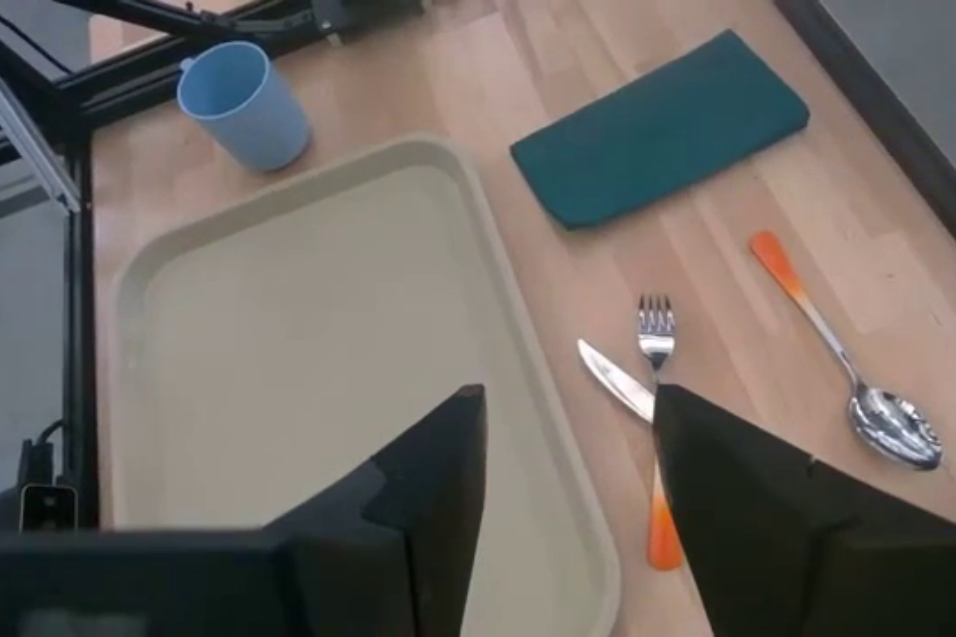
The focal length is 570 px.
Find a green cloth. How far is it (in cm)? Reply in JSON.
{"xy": [712, 107], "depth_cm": 49.8}
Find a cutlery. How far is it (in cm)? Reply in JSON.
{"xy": [889, 422], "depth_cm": 37.4}
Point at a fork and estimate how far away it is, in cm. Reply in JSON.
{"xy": [655, 312], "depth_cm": 43.8}
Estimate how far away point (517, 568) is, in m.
0.398
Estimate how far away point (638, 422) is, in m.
0.421
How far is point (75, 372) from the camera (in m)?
0.522
